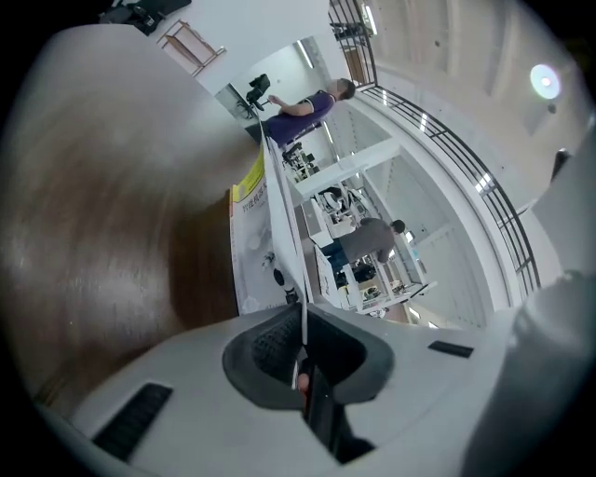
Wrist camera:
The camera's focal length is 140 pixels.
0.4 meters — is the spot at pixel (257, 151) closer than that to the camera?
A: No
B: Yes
A

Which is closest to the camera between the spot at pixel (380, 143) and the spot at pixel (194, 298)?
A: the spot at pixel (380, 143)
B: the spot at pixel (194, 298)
B

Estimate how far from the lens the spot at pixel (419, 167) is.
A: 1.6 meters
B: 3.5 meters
A

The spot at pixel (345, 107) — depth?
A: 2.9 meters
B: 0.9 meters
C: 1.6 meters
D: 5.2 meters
A

